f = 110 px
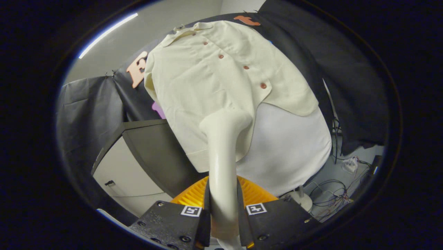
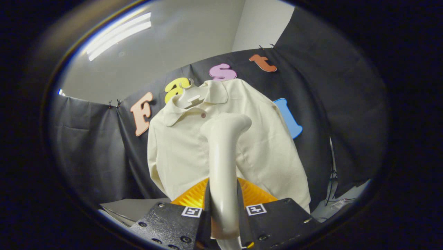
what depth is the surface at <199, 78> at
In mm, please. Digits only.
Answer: 772
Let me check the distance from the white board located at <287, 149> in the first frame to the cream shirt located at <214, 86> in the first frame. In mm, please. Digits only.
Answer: 259
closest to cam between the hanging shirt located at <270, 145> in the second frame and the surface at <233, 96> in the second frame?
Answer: hanging shirt located at <270, 145> in the second frame
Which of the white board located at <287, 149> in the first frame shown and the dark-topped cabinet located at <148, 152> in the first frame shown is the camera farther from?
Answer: white board
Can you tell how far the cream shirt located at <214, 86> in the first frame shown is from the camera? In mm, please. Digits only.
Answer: 261
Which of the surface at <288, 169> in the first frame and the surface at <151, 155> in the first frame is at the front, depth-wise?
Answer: surface at <151, 155> in the first frame
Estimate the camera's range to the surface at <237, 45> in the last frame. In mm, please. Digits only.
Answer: 1707
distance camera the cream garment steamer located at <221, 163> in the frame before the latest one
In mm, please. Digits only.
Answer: 125
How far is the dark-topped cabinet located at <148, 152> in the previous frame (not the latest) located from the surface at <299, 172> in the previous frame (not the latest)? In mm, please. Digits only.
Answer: 386
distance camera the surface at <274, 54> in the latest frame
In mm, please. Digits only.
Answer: 812
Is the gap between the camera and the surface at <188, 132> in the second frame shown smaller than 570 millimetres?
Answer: yep
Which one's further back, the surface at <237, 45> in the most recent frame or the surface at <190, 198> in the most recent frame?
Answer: surface at <237, 45> in the most recent frame
